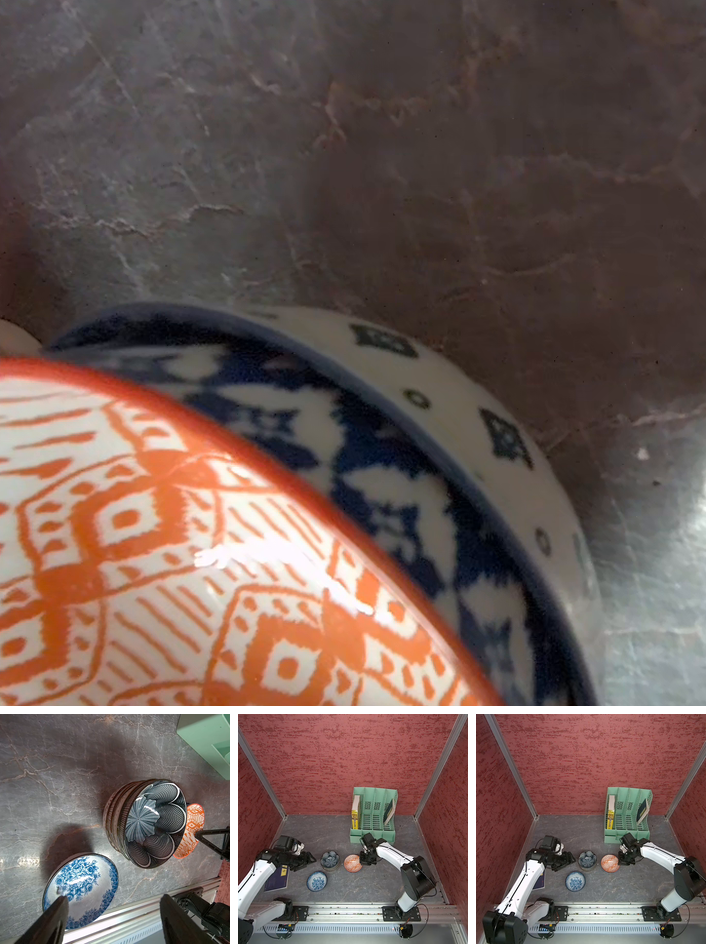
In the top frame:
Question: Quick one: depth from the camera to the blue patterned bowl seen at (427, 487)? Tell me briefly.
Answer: 79mm.

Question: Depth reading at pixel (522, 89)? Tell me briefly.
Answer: Depth: 122mm.

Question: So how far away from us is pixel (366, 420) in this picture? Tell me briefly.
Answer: Somewhere near 84mm.

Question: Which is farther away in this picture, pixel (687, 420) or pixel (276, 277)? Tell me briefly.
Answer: Pixel (276, 277), I'd say.

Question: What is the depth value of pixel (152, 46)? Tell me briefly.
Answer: About 171mm from the camera.

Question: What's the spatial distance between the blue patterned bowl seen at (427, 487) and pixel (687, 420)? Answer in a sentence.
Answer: I get 68mm.

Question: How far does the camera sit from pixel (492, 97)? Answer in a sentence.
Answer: I'd estimate 127mm.

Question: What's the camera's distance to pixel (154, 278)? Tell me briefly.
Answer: About 196mm.

